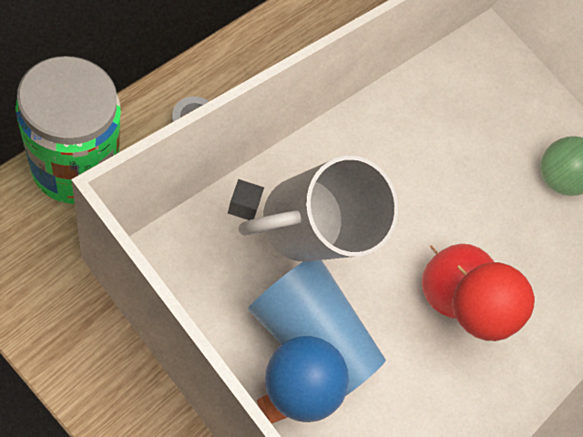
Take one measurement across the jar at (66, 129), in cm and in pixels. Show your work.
Actual span ≈ 7.8 cm
Edges: (23, 140), (119, 116)
Span in pixels = √((119 - 23)² + (140 - 116)²) = 99 px
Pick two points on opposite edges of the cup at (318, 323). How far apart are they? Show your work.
Actual span ≈ 11.0 cm
Edges: (280, 279), (366, 379)
Span in pixels = √((366 - 280)² + (379 - 279)²) = 132 px
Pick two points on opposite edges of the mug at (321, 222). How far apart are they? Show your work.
Actual span ≈ 7.1 cm
Edges: (300, 174), (338, 258)
Span in pixels = √((338 - 300)² + (258 - 174)²) = 92 px
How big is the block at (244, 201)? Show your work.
Actual span ≈ 2.8 cm
Edges: (240, 216), (251, 183)
Span in pixels = √((251 - 240)² + (216 - 183)²) = 35 px
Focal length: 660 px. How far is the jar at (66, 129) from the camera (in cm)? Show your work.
Depth = focal length · actual span / span in pixels = 660 · 7.8 / 99 = 52.0 cm
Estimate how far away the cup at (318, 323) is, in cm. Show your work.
Depth = focal length · actual span / span in pixels = 660 · 11.0 / 132 = 55.0 cm
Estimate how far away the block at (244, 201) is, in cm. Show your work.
Depth = focal length · actual span / span in pixels = 660 · 2.8 / 35 = 52.8 cm
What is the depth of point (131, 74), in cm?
130.5
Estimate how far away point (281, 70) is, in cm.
52.4
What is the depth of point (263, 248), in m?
0.645
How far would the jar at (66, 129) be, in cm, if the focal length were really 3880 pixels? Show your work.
Depth = focal length · actual span / span in pixels = 3880 · 7.8 / 99 = 305.7 cm
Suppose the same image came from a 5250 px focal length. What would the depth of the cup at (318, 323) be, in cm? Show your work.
Depth = focal length · actual span / span in pixels = 5250 · 11.0 / 132 = 437.5 cm
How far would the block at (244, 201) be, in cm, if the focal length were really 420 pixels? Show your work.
Depth = focal length · actual span / span in pixels = 420 · 2.8 / 35 = 33.6 cm
